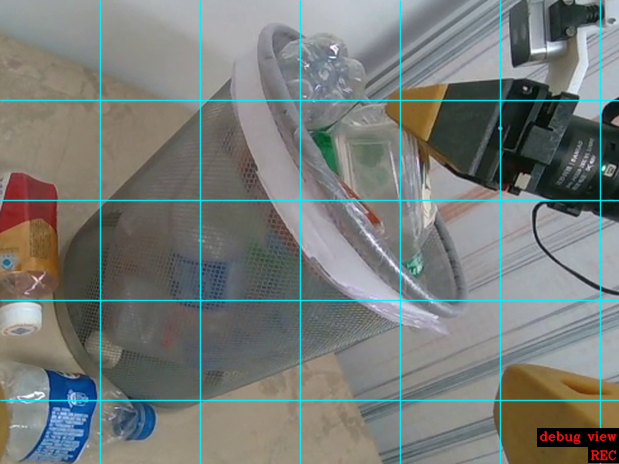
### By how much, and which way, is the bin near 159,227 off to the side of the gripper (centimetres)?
left 6.5

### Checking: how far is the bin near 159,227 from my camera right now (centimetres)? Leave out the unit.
36.9

